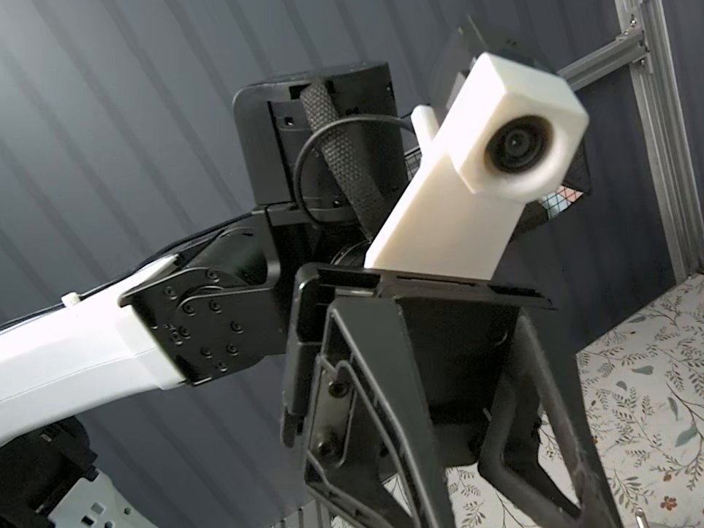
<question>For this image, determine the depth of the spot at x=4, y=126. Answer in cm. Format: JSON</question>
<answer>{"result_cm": 61.6}</answer>
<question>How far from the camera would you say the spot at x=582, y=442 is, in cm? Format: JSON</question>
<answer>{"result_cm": 14.5}</answer>
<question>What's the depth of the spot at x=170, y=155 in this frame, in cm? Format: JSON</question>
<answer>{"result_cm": 63.8}</answer>
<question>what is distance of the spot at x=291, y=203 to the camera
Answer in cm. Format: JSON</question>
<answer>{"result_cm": 24.1}</answer>
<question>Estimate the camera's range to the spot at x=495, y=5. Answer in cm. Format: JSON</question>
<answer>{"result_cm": 63.7}</answer>
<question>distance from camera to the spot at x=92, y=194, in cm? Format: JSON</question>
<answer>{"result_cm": 64.1}</answer>
